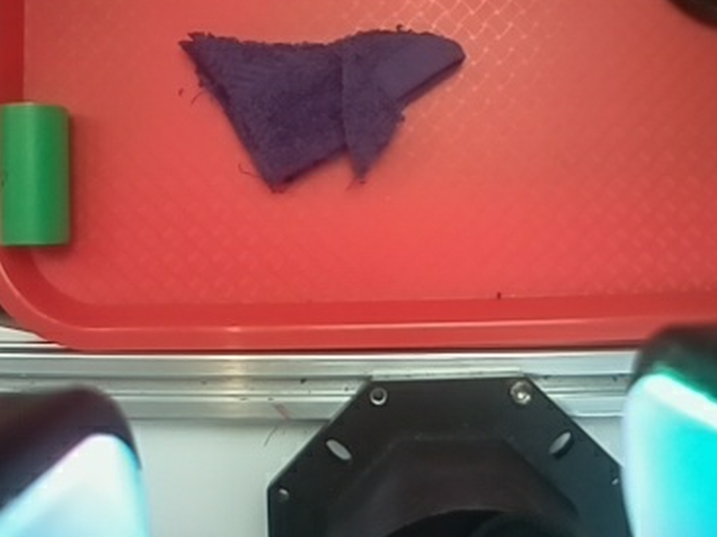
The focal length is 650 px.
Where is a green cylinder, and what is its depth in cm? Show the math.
Position in the image: (34, 174)
Edges: (34, 104), (34, 245)
Size in pixels = 245 - 104 = 141 px
Actual size ~ 5.9 cm
Distance from the camera = focal length * actual size / size in pixels = 650 * 5.9 / 141 = 27.2 cm
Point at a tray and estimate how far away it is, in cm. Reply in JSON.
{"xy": [422, 288], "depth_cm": 28.7}
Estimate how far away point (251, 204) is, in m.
0.287
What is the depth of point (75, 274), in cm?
28.6
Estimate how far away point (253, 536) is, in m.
0.281
